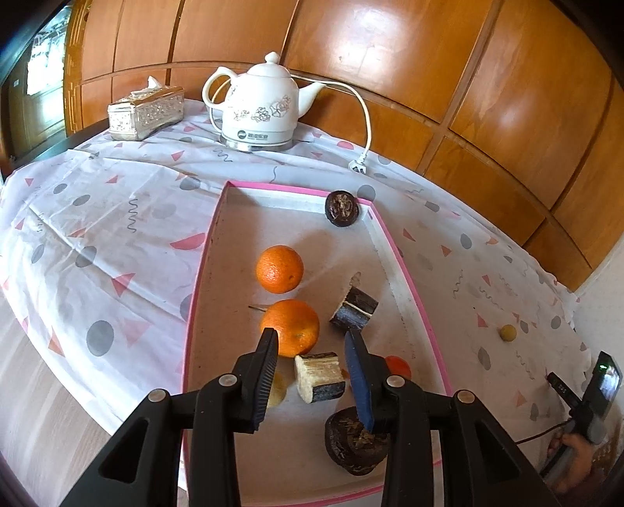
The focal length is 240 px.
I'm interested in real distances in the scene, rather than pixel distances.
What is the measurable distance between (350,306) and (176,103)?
599 mm

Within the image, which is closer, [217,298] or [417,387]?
[417,387]

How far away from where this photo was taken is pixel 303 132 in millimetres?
469

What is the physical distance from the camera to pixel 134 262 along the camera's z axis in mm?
186

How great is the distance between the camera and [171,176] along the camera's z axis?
0.282 meters

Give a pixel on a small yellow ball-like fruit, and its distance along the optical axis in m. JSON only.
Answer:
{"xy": [508, 332], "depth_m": 0.252}

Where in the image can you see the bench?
[98,241]

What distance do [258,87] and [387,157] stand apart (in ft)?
1.042

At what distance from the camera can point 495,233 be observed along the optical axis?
0.466 meters

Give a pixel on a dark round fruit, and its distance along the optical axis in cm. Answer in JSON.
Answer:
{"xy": [342, 208], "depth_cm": 27.4}

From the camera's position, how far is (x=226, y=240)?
0.757 ft

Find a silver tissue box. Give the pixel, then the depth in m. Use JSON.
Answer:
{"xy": [146, 113], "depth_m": 0.338}

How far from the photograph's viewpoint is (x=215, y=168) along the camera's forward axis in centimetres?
31.7

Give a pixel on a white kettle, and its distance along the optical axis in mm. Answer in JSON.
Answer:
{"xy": [260, 109], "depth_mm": 337}

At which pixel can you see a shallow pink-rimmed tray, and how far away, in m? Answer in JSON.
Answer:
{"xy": [402, 271], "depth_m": 0.232}

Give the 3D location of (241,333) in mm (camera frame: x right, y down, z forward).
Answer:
(-52, 47, 174)

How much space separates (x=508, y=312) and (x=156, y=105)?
2.657 ft

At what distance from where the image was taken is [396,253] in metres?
0.244

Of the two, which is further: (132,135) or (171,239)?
(132,135)

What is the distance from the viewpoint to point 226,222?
0.246 metres

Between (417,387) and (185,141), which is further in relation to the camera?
(185,141)

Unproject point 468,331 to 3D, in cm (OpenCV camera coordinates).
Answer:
(19.8, 7.5, 24.6)

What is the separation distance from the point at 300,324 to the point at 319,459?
9.7 centimetres
